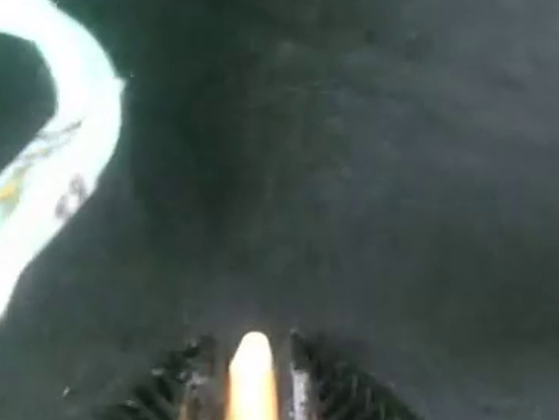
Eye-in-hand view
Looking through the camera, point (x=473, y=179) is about 12.0 centimeters away.
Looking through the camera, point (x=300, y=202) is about 12.3 centimeters away.
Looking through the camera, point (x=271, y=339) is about 13.5 centimeters away.
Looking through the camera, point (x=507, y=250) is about 12.5 centimeters away.
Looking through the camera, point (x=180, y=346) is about 13.7 centimeters away.
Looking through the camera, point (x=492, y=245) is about 12.5 centimeters away.
